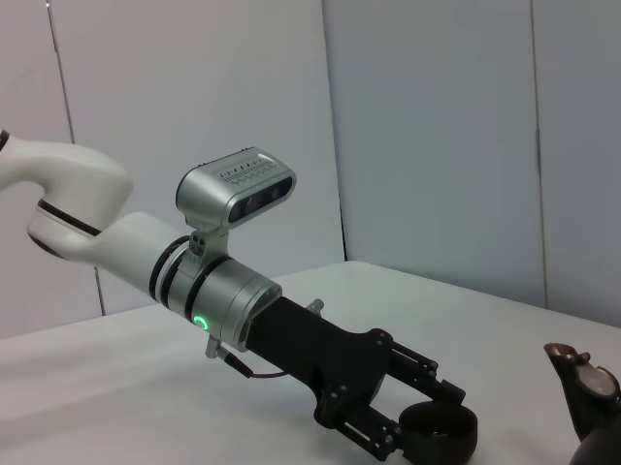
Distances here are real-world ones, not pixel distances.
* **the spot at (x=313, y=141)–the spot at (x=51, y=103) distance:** 0.389 m
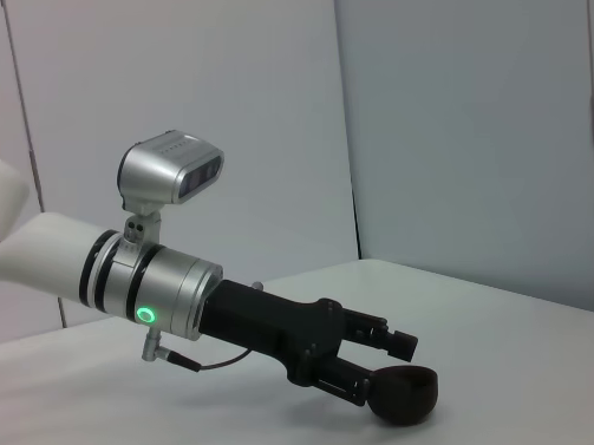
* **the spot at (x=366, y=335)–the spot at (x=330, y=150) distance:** 0.492 m
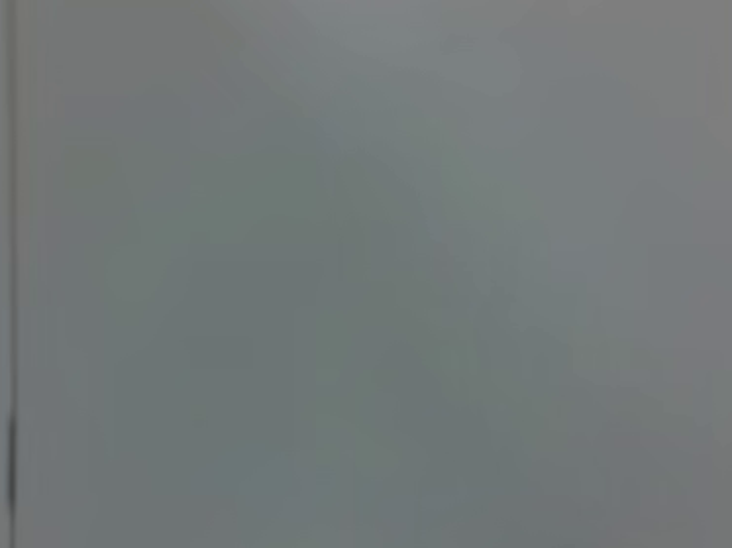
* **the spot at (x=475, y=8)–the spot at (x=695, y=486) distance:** 0.198 m
